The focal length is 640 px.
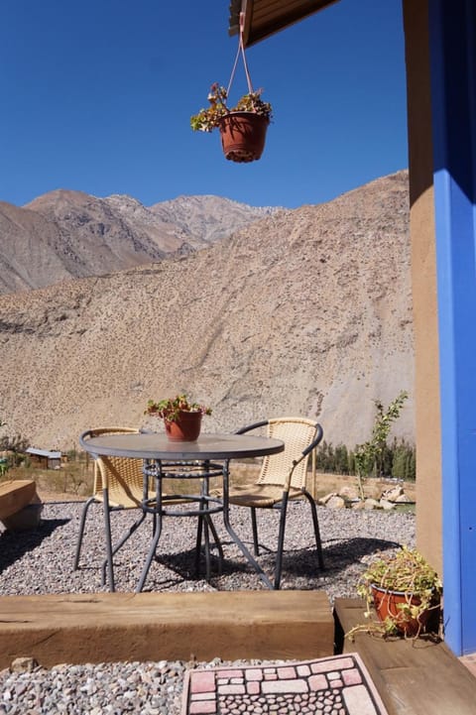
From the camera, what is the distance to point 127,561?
402 cm

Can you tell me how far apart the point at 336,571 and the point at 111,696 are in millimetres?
2011

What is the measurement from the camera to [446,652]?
1.98m

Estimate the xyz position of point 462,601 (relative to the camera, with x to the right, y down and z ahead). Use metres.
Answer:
(0.70, 0.76, 1.98)

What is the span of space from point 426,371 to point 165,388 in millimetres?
24190

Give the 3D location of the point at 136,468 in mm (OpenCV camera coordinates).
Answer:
(-681, 744, 4262)

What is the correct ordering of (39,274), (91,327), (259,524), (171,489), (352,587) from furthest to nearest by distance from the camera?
(39,274)
(91,327)
(171,489)
(259,524)
(352,587)

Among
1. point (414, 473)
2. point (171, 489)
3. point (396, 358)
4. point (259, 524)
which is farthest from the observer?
point (396, 358)

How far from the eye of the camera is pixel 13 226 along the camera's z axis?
77812 millimetres

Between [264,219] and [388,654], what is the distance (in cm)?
3088

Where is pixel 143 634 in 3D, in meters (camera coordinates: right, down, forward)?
(-0.31, 0.91, 2.10)

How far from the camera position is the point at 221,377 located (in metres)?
25.4

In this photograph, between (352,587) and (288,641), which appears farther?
(352,587)

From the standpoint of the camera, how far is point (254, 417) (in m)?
23.5

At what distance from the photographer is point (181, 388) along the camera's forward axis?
2583cm

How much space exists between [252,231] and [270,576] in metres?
29.0

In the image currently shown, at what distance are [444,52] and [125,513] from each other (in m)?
4.78

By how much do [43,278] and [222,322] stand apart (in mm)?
47667

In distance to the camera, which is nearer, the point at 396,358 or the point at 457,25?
the point at 457,25

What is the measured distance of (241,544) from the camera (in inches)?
118

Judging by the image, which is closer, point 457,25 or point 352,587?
point 457,25

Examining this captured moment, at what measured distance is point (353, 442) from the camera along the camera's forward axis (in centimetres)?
2002

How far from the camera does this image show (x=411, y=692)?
174cm
